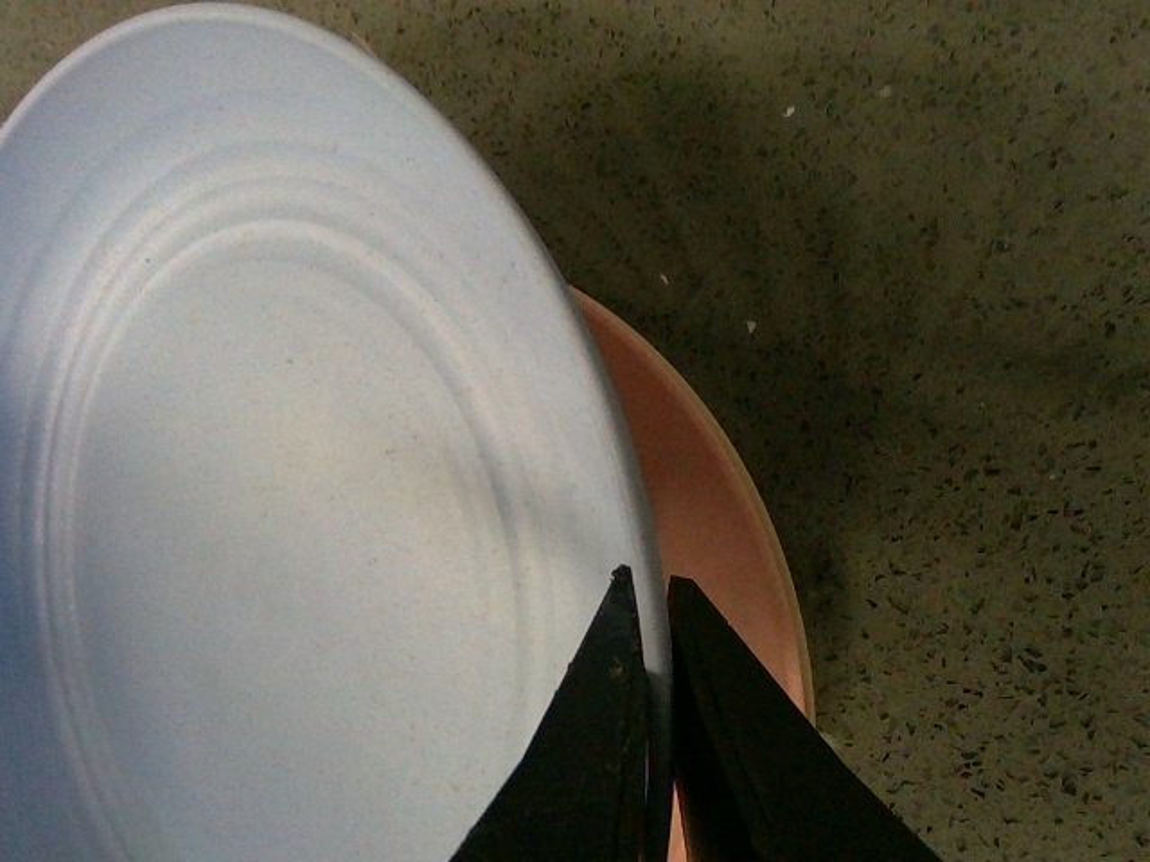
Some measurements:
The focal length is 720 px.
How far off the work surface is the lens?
The camera is at 17.3 centimetres.

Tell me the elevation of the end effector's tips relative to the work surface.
I'd estimate 7.6 centimetres.

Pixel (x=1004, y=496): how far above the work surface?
It's 0.0 centimetres up.

